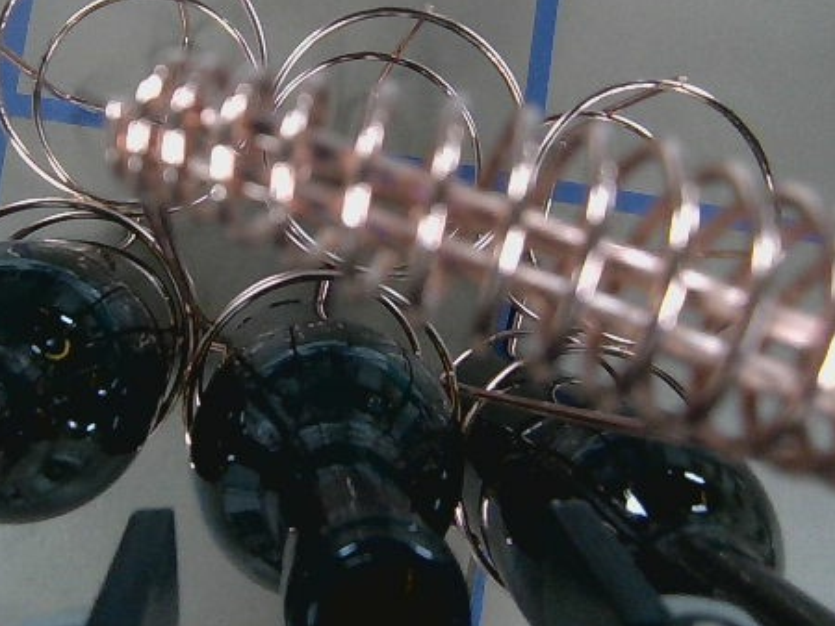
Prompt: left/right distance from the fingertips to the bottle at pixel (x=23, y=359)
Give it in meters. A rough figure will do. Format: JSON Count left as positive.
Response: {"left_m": 0.07}

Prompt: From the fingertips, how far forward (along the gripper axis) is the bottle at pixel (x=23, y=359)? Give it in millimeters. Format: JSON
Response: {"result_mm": 32}

